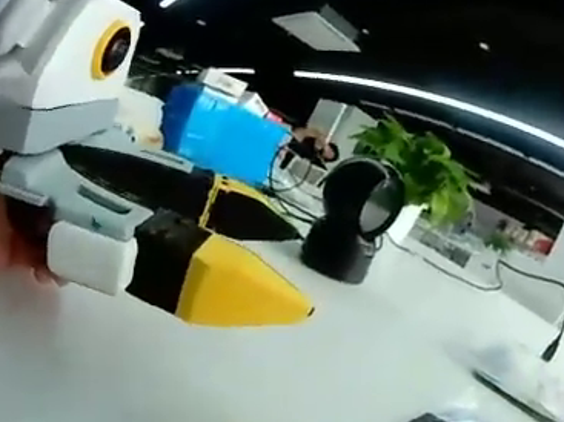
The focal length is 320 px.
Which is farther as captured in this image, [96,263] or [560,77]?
[560,77]

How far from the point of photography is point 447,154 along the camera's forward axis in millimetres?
736

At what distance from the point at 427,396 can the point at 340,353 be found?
6.8cm

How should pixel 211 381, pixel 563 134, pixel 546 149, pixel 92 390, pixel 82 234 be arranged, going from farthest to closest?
pixel 546 149, pixel 563 134, pixel 211 381, pixel 92 390, pixel 82 234

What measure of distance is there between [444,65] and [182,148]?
3.76 meters

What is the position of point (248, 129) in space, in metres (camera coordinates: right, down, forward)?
(-0.069, -0.156, 0.609)

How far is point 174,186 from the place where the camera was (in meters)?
0.16

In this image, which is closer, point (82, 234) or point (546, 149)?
point (82, 234)

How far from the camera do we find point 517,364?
9.49 inches

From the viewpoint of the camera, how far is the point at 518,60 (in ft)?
7.59

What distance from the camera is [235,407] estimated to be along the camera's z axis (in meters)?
0.12

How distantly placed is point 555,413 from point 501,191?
5833mm

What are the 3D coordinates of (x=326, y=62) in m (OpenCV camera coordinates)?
(0.564, -2.395, 4.784)

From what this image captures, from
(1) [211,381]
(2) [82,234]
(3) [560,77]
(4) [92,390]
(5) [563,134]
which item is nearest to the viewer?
(2) [82,234]

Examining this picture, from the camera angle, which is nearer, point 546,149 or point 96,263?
point 96,263

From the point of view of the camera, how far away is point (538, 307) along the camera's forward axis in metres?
0.80

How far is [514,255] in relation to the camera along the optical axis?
0.95 meters

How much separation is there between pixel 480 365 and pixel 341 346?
0.475ft

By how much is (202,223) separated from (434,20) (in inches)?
135.77

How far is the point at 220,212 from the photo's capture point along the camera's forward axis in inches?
6.70

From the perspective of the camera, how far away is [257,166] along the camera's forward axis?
0.66 metres

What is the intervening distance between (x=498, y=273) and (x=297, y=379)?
1.09 meters

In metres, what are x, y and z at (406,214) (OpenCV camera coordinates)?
(0.324, 0.002, 0.814)
